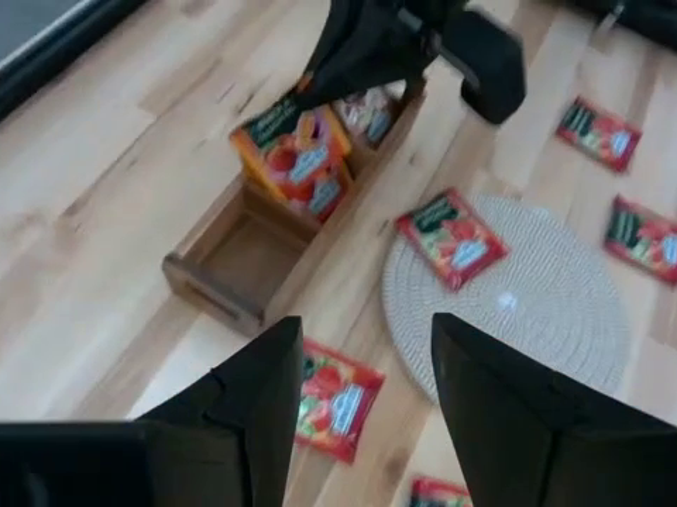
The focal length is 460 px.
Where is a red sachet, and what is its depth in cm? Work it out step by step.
Pixel: (340, 387)
Edges: (312, 444), (345, 357)
Span in pixels = √((345 - 312)² + (444 - 357)²) = 93 px
True span ≈ 6.2 cm
Distance = focal length · true span / span in pixels = 460 · 6.2 / 93 = 30.7 cm
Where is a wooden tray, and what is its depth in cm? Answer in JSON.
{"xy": [239, 268], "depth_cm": 33.7}
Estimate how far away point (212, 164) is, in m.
0.377
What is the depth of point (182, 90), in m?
0.403
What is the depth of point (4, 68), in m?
0.364
